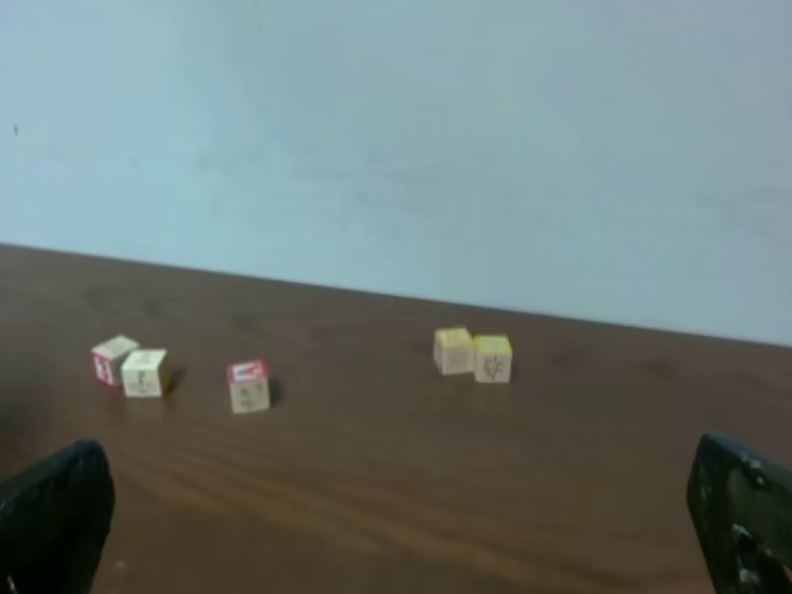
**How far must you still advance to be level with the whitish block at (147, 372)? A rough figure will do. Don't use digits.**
Three hundred twenty-seven millimetres

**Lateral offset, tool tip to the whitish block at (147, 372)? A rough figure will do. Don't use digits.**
Left: one hundred ninety-nine millimetres

